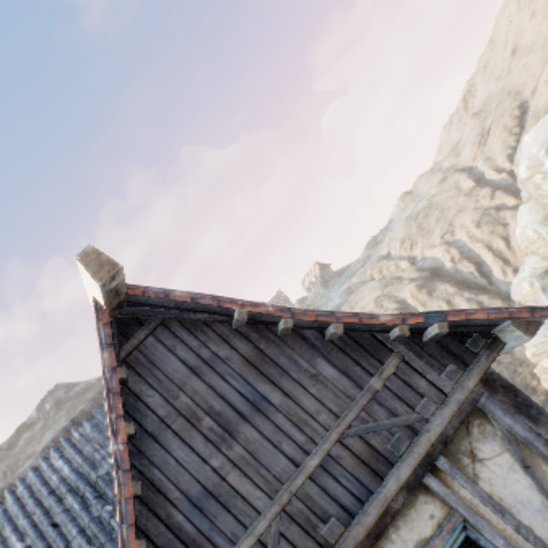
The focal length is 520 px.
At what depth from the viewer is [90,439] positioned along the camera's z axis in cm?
632

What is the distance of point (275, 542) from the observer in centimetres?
396

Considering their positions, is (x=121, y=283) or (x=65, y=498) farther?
(x=65, y=498)

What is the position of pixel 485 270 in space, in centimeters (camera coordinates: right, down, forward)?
(1433, 5, 3963)

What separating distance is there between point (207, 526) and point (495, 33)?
273ft

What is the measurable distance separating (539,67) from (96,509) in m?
56.1

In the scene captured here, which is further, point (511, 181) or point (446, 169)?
point (446, 169)

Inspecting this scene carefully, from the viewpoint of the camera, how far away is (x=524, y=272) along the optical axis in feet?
115

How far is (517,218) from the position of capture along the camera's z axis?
116 feet

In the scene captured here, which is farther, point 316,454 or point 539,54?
point 539,54

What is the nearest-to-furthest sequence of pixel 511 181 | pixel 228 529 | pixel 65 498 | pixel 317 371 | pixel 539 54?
pixel 228 529, pixel 317 371, pixel 65 498, pixel 511 181, pixel 539 54

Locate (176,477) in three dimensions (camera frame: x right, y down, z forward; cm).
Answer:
(-80, 166, 402)

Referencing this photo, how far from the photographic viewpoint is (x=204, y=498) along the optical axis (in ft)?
13.1

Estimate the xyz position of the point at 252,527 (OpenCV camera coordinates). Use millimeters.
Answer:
(-182, 2006, 3955)

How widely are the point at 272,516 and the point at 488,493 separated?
1.94 m

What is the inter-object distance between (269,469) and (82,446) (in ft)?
10.8

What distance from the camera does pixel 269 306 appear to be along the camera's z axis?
4558mm

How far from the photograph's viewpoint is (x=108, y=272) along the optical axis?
3856mm

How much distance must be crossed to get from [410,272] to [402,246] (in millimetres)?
7947

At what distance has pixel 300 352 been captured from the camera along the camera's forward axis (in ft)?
15.5

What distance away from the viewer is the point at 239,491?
408cm

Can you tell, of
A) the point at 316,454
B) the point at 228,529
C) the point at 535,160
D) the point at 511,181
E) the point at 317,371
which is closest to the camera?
the point at 228,529

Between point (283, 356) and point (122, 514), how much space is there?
1.91 metres
